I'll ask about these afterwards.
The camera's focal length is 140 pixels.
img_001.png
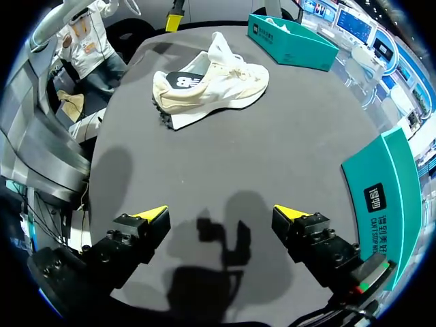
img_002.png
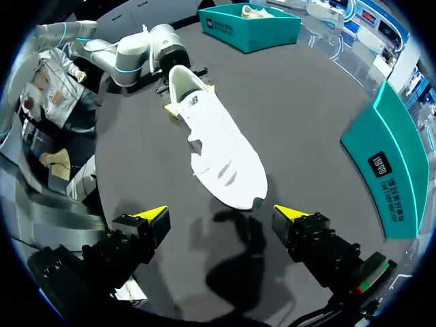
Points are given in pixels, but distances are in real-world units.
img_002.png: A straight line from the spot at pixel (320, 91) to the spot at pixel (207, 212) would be 44.1 centimeters long.
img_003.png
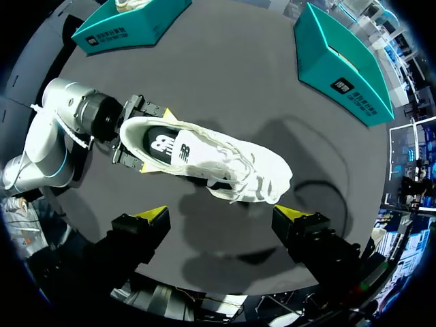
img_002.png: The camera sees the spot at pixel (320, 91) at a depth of 32.0 centimeters.
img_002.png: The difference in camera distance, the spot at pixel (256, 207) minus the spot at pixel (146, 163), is -10.3 centimeters.
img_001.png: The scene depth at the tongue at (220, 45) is 20.3 centimeters.
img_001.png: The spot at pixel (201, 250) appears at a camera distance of 20.1 centimeters.
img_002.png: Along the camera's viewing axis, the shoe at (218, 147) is 20.9 centimeters out.
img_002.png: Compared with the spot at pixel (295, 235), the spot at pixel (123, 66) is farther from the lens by 22.2 centimeters.
